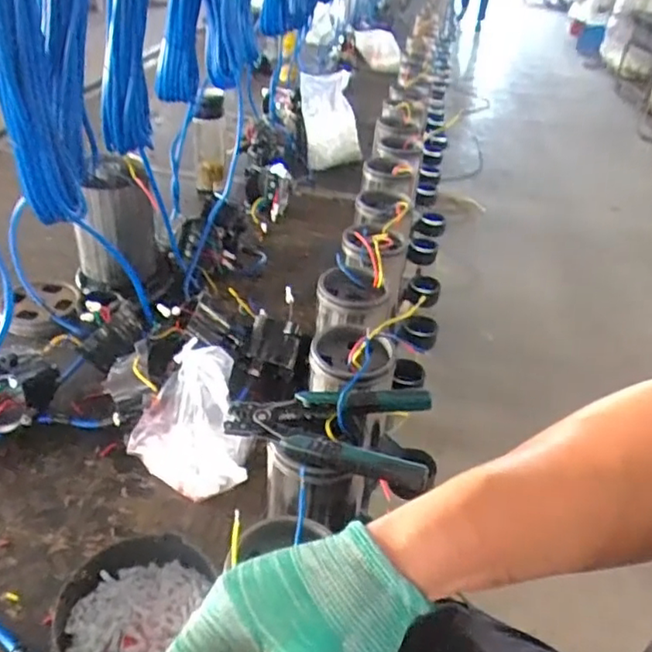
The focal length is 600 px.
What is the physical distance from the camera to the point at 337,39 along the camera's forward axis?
2.195 metres

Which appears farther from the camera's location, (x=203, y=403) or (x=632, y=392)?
(x=203, y=403)

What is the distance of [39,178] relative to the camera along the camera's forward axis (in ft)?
1.921

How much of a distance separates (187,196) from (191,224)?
1.087ft

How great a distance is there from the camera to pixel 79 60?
23.23 inches

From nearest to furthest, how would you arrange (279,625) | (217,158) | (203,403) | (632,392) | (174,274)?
(279,625) < (632,392) < (203,403) < (174,274) < (217,158)

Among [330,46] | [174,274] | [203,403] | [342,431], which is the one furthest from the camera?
[330,46]

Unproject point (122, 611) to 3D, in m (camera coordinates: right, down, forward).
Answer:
(-0.190, 0.266, 0.562)

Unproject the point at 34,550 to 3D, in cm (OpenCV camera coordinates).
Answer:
(-30.1, 23.2, 62.1)

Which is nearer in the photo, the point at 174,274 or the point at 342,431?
the point at 342,431

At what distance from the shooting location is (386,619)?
282 mm

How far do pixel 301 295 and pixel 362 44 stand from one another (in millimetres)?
1676

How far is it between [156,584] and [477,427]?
5.079 ft

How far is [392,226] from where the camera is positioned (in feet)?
2.754

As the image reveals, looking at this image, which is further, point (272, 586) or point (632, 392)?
point (632, 392)

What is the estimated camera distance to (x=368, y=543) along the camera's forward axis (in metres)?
0.295

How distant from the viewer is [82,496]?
2.220ft

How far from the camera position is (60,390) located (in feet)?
2.522

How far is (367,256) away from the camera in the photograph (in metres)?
0.776

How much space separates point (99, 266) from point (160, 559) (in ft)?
1.579

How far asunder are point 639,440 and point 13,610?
22.17 inches

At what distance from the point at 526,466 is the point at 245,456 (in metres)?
0.413

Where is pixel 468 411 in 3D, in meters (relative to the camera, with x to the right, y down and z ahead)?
(0.474, 0.284, 1.998)
